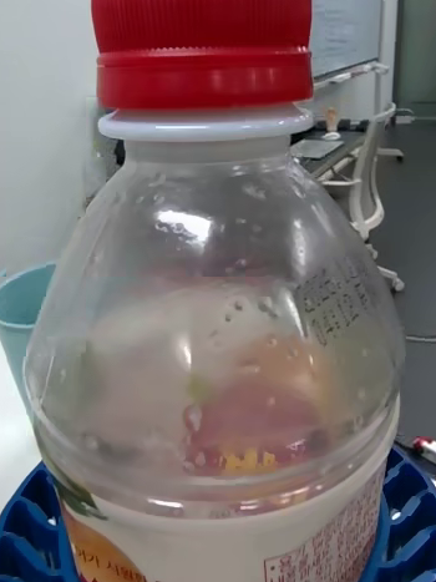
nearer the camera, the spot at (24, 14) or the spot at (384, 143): the spot at (24, 14)
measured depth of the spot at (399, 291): 254 centimetres
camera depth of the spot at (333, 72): 355 centimetres
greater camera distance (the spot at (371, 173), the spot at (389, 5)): the spot at (389, 5)
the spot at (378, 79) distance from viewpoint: 463 centimetres
